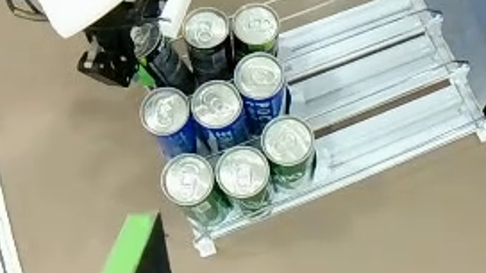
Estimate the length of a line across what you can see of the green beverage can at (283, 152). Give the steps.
Real span ≈ 4.8 cm
Endpoints: (266, 158), (314, 143)
Span in the image = √((314 − 266)² + (158 − 143)²) = 50 px
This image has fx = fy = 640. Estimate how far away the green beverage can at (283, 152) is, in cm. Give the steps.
Depth = focal length × real span ÷ span in the image = 640 × 4.8 ÷ 50 = 61.4 cm
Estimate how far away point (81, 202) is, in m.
0.730
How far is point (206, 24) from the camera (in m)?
0.677
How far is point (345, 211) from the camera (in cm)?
73.0
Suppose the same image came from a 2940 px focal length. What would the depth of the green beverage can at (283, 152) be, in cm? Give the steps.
Depth = focal length × real span ÷ span in the image = 2940 × 4.8 ÷ 50 = 282.2 cm
